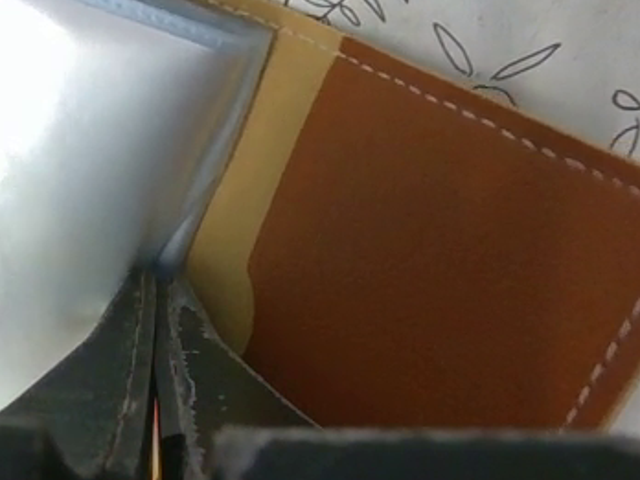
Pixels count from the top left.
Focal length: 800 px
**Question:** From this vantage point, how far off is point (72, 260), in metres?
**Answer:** Roughly 0.125 metres.

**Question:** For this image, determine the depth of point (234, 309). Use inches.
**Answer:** Roughly 5.6 inches.

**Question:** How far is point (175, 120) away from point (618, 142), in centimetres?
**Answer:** Roughly 6.4 centimetres.

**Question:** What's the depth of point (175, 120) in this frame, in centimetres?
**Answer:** Roughly 12.2 centimetres.

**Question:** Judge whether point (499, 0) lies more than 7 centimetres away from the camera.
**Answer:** Yes.

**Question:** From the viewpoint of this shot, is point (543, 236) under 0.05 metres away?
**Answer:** No.

